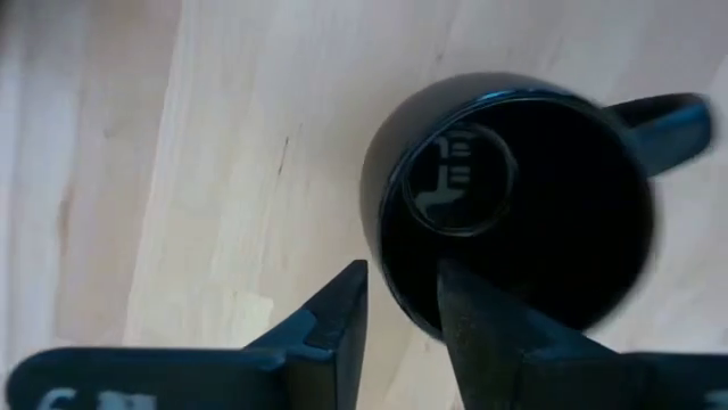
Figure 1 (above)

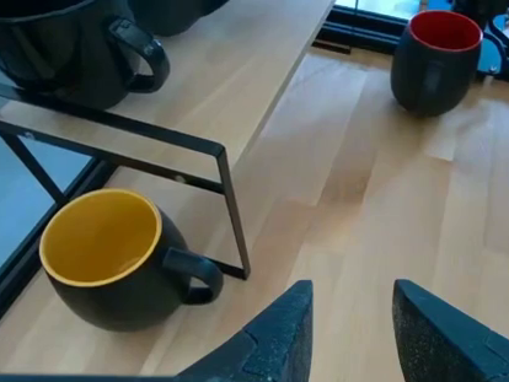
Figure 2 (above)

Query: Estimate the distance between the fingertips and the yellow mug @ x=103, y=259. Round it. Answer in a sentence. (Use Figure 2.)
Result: The yellow mug @ x=103, y=259 sits 30 cm from the gripper's fingertips.
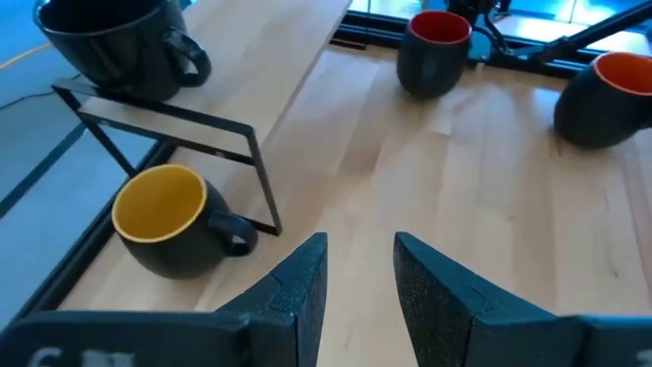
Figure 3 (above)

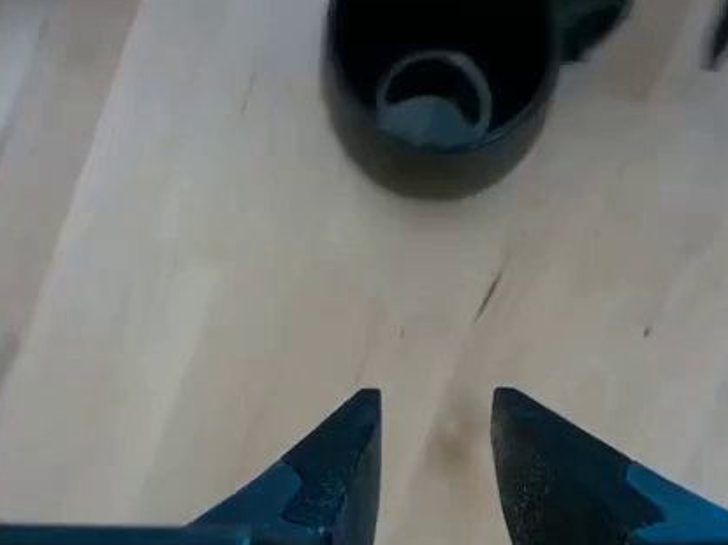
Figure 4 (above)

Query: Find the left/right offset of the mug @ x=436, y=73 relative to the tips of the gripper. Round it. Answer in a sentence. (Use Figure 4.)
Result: The off-center distance of the mug @ x=436, y=73 from the gripper centerline is 2 cm right.
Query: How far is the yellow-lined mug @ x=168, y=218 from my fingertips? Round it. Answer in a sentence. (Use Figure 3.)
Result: The Euclidean distance from the gripper fingertips to the yellow-lined mug @ x=168, y=218 is 31 cm.
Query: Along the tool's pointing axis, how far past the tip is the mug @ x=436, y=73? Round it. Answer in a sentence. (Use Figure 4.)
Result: Along the tool axis, the mug @ x=436, y=73 sits beyond the tool tip by 23 cm.
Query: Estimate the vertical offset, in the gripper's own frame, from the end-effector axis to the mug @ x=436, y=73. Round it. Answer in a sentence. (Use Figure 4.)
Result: Looking through the wrist camera, the vertical separation between the gripper's forward line and the mug @ x=436, y=73 is 7 cm up.
